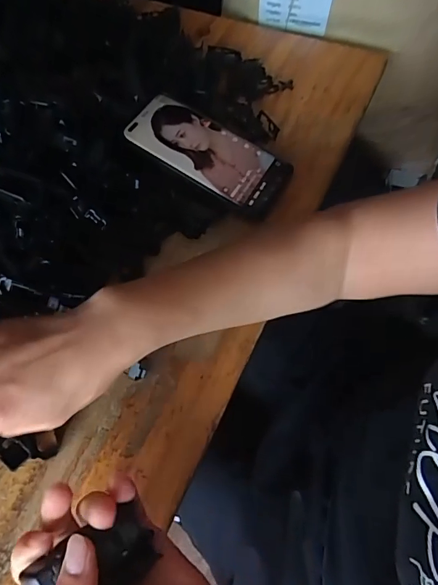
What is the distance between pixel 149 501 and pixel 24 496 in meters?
0.091

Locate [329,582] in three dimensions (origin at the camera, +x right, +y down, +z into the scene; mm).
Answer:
(87, 241, 358)

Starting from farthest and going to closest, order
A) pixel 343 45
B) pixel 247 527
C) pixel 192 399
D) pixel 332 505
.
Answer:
1. pixel 343 45
2. pixel 247 527
3. pixel 332 505
4. pixel 192 399

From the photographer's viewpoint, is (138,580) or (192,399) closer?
(138,580)

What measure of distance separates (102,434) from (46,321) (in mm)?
113

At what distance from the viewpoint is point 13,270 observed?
1.047ft

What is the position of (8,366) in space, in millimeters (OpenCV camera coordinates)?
(-119, 42, 219)

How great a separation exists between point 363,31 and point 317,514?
569mm

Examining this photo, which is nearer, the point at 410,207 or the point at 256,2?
the point at 410,207

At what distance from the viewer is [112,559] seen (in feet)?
0.698

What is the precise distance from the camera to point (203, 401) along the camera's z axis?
0.325m

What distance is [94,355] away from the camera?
0.233m

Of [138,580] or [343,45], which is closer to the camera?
[138,580]

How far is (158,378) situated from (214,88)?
34.2 centimetres

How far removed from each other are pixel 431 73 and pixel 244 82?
0.954 ft

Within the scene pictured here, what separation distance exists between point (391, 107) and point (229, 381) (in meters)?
0.522

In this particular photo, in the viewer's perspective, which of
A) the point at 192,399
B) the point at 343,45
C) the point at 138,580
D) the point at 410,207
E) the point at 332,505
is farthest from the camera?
the point at 343,45

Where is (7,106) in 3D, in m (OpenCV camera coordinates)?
(-0.167, -0.144, 0.309)

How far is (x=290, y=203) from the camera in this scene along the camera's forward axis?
417 mm

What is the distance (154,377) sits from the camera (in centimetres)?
33.1

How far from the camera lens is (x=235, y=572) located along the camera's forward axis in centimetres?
41.7

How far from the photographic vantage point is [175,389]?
0.328 meters

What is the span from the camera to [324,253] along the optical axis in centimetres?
30.0
